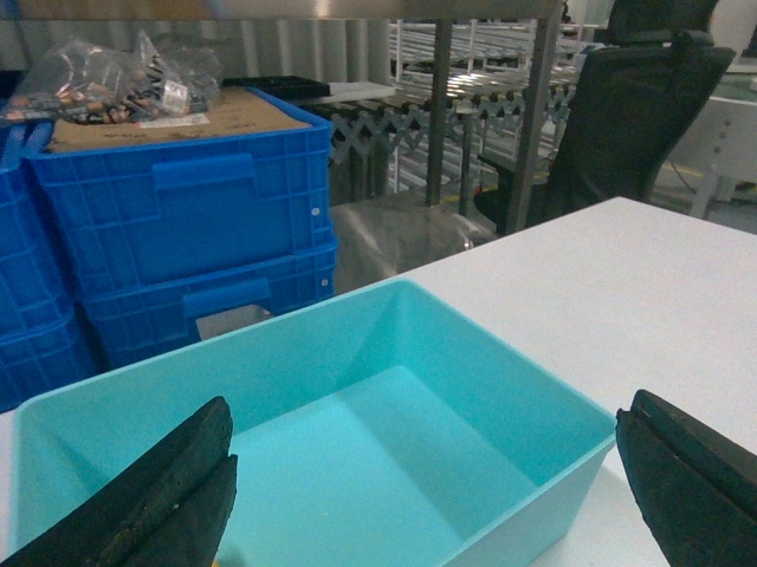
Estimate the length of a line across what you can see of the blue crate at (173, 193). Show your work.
Actual size: about 29.4 cm
Edge pixels: (56, 211), (326, 171)
Apparent size = sqrt((326 - 56)^2 + (211 - 171)^2) = 273 px
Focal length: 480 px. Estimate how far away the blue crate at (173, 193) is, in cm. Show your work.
Depth = focal length * actual size / apparent size = 480 * 29.4 / 273 = 51.7 cm
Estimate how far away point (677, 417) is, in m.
0.088
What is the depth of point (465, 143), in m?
1.919
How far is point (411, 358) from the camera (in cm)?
47.3
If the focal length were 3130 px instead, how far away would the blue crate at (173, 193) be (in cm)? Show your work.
Depth = focal length * actual size / apparent size = 3130 * 29.4 / 273 = 337.1 cm
